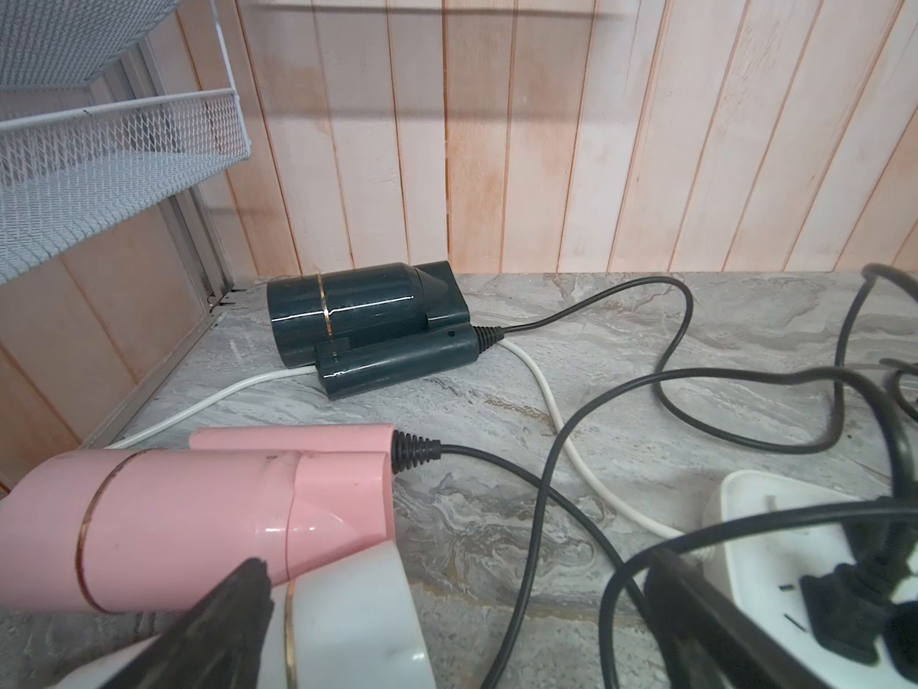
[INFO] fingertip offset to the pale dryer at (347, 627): 3 centimeters left, 4 centimeters down, 1 centimeter forward
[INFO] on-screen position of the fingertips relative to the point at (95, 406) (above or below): below
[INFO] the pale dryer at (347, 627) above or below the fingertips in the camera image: below
